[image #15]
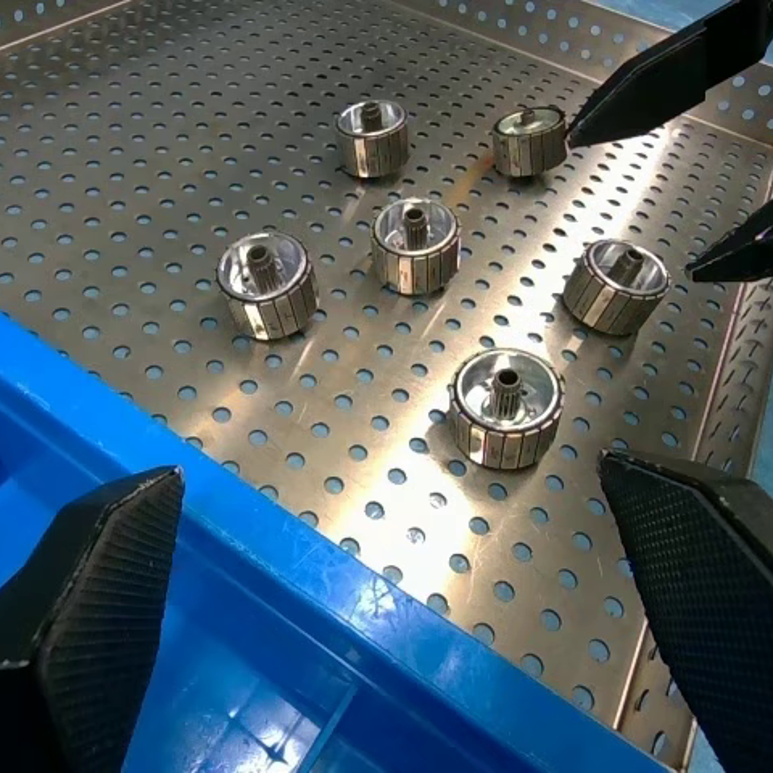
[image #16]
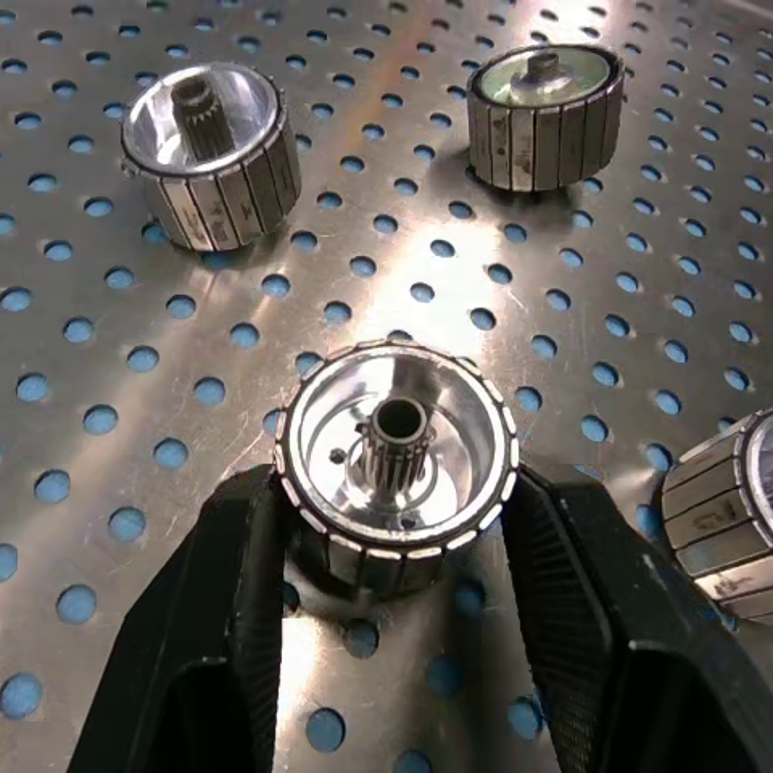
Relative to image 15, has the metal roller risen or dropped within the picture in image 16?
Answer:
risen
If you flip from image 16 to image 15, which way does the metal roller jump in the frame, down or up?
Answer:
down
